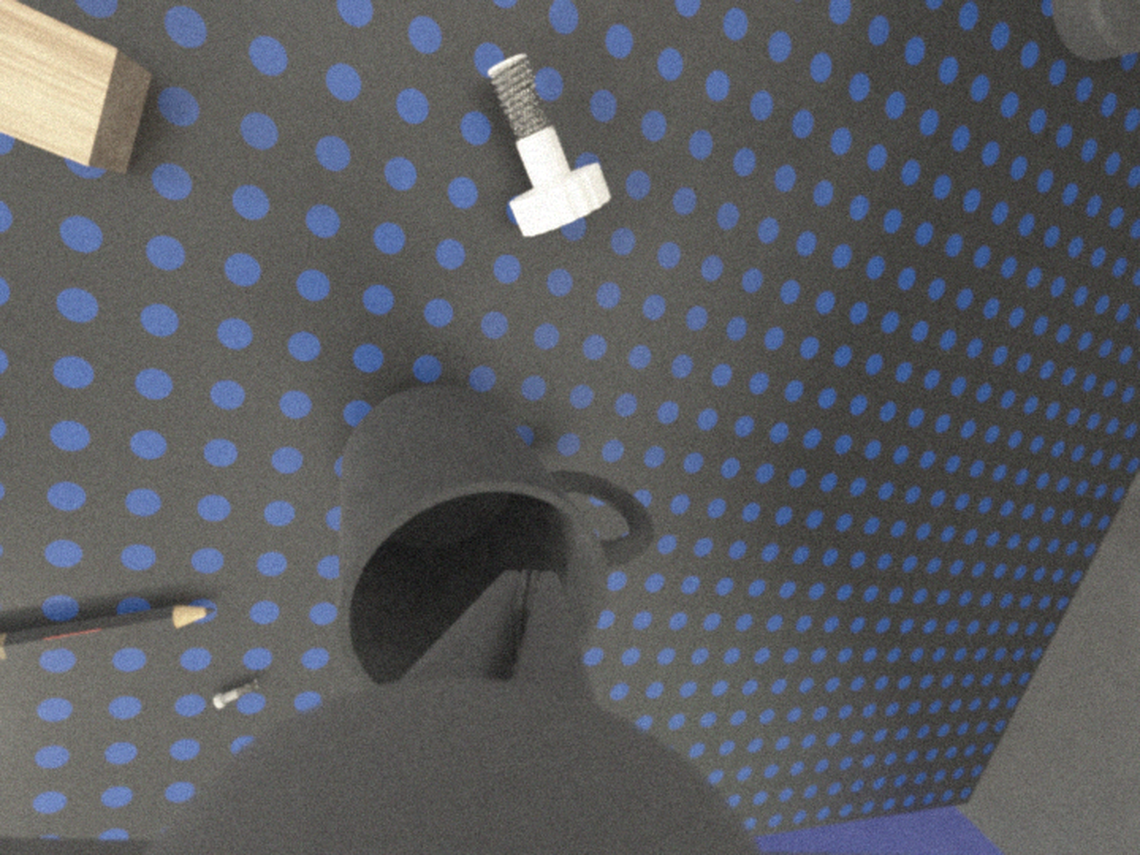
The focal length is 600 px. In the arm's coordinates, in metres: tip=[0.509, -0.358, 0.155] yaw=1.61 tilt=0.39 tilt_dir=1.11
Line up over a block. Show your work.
Block: at (67, 89)
Spot straight below the gripper: (448, 427)
Gap right in the image ≈ -0.106 m
Gap up in the image ≈ 0.122 m
Image right, in the arm's axes = (cos(yaw), sin(yaw)) = (cos(1.61), sin(1.61)) = (-0.039, 0.999)
Image up, in the arm's axes = (-sin(yaw), cos(yaw)) = (-0.999, -0.039)
Move = gap right × image right + gap up × image up = -0.106 × (-0.039, 0.999) + 0.122 × (-0.999, -0.039) = (-0.118, -0.111) m
Target = tip + move = (0.509, -0.358) + (-0.118, -0.111) = (0.391, -0.469) m
Length of the move = √((-0.118)² + (-0.111)²) = 0.162 m
Lined up already (within 0.02 m)? 0.162 ≥ 0.02, so no
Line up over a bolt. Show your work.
Bolt: at (543, 159)
Spot straight below the gripper: (448, 427)
Gap right in the image ≈ 0.038 m
Gap up in the image ≈ 0.112 m
Image right, in the arm's axes = (cos(yaw), sin(yaw)) = (cos(1.61), sin(1.61)) = (-0.039, 0.999)
Image up, in the arm's axes = (-sin(yaw), cos(yaw)) = (-0.999, -0.039)
Move = gap right × image right + gap up × image up = 0.038 × (-0.039, 0.999) + 0.112 × (-0.999, -0.039) = (-0.113, 0.034) m
Target = tip + move = (0.509, -0.358) + (-0.113, 0.034) = (0.396, -0.324) m
Length of the move = √((-0.113)² + 0.034²) = 0.118 m
Lined up already (within 0.02 m)? 0.118 ≥ 0.02, so no
